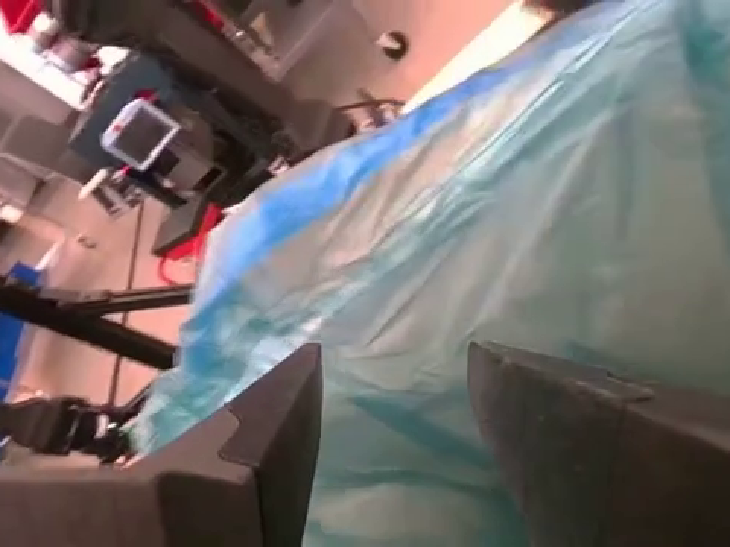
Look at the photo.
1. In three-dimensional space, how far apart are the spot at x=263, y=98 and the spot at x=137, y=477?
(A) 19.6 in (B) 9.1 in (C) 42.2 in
A
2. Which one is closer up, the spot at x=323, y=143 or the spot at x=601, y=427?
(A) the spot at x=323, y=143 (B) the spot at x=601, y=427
B
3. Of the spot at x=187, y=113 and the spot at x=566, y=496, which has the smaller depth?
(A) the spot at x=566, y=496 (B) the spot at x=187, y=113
A
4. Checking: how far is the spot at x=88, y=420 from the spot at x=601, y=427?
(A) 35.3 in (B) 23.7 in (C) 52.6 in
A
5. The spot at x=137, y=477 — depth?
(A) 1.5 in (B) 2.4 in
A
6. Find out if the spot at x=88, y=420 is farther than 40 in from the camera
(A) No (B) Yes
A
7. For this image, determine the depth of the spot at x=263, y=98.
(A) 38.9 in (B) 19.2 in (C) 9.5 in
B
